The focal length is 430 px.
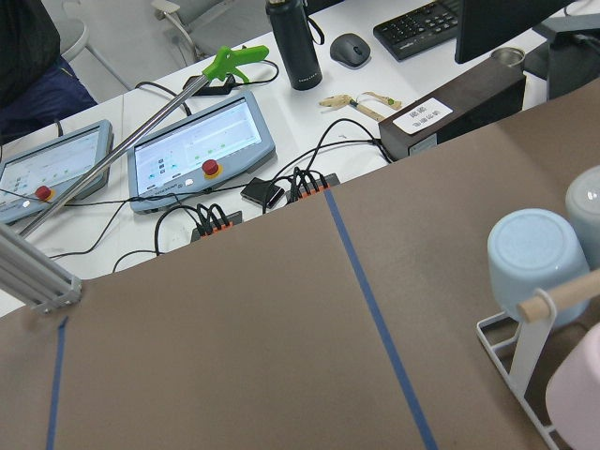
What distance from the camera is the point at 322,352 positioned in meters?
0.46

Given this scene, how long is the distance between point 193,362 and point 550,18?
0.80m

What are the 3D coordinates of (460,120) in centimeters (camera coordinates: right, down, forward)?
(24.6, -15.9, 66.9)

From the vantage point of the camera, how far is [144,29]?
7.174 feet

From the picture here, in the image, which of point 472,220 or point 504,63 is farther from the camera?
point 504,63

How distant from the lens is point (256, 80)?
1.01m

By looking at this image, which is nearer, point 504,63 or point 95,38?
point 504,63

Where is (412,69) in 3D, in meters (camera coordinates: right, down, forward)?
(0.222, -0.309, 0.870)

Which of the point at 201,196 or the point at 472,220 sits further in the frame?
the point at 201,196

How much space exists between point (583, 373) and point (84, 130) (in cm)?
107.0

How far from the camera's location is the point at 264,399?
17.79 inches

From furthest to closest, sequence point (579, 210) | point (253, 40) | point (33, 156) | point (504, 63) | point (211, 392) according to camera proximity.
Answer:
point (253, 40) → point (33, 156) → point (504, 63) → point (211, 392) → point (579, 210)

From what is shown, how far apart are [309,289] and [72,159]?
733 mm

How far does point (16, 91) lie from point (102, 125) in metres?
0.48

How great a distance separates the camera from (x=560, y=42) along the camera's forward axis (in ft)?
2.38

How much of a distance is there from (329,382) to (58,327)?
385 millimetres

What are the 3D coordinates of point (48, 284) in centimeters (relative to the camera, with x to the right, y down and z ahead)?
(-32.9, 7.9, 56.3)

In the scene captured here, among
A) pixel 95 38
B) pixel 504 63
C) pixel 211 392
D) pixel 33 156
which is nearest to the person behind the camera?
pixel 211 392

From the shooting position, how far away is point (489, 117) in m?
0.69

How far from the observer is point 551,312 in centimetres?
25.8

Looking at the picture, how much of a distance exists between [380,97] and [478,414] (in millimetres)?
616

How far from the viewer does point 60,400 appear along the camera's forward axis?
0.52 m

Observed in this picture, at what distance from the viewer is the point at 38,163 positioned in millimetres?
1005
